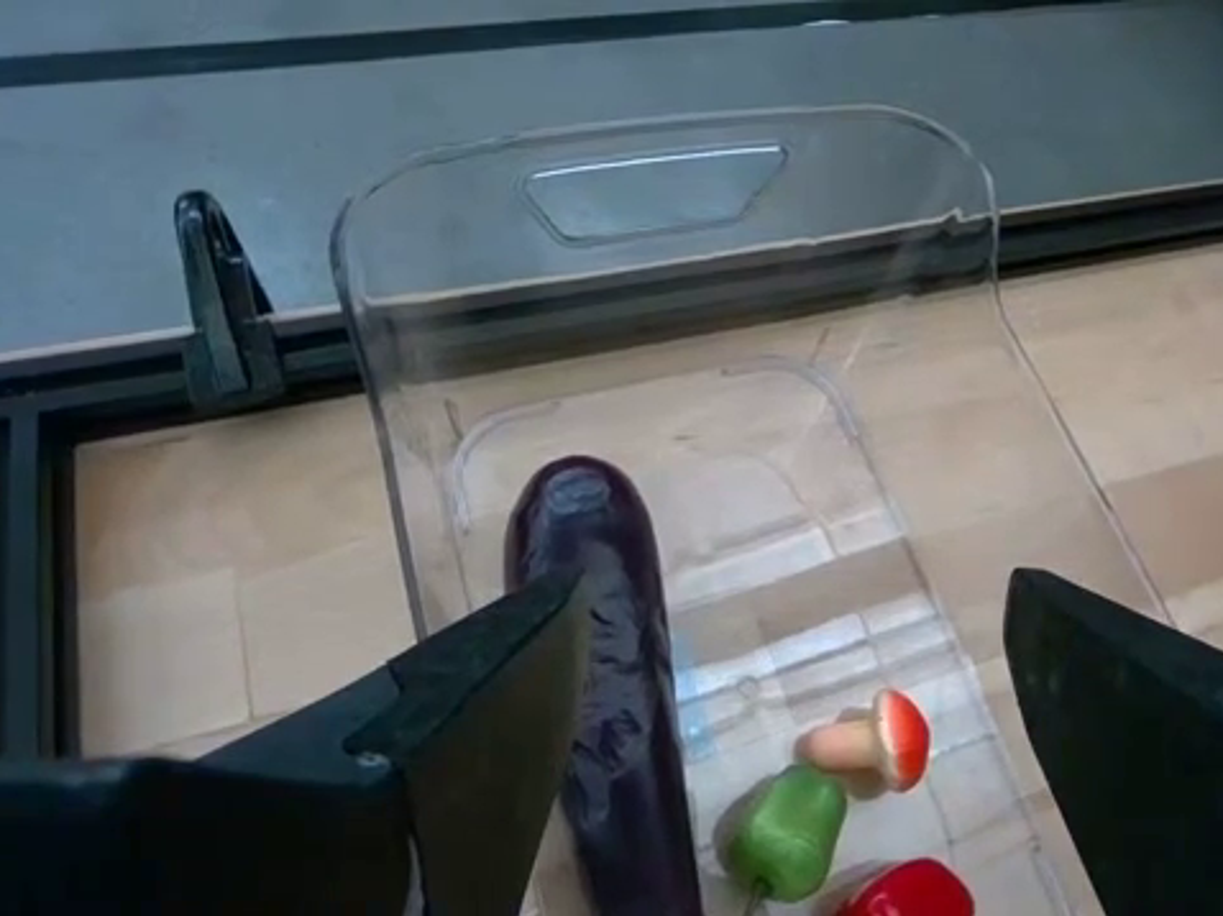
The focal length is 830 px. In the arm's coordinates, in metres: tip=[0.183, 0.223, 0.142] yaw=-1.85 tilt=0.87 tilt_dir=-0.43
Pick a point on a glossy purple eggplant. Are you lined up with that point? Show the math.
Glossy purple eggplant: at (579, 525)
Where the gripper would land, going straight down: (676, 773)
Offset right in the picture ~ -0.032 m
Offset up in the picture ~ 0.063 m
Picture right, in the arm's axes = (cos(yaw), sin(yaw)) = (cos(-1.85), sin(-1.85)) = (-0.276, -0.961)
Picture up, in the arm's axes = (-sin(yaw), cos(yaw)) = (0.961, -0.276)
Move = offset right * picture right + offset up * picture up = -0.032 * (-0.276, -0.961) + 0.063 * (0.961, -0.276) = (0.069, 0.013) m
Goal = tip + move = (0.183, 0.223) + (0.069, 0.013) = (0.252, 0.236) m
Distance to move = sqrt(0.069**2 + 0.013**2) = 0.070 m
Lined up (within 0.02 m)? 0.070 >= 0.02, so no
